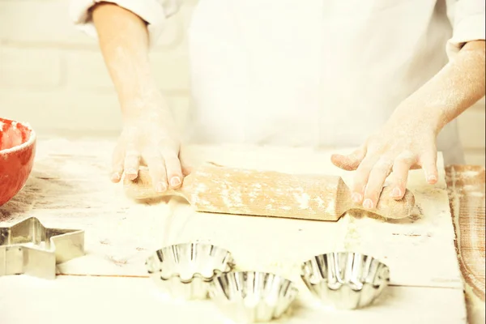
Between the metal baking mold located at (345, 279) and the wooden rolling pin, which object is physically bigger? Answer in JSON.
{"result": "wooden rolling pin"}

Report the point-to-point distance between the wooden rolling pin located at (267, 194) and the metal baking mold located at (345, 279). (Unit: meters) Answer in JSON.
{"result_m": 0.22}

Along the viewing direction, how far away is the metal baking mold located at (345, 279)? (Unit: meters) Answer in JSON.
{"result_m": 1.18}

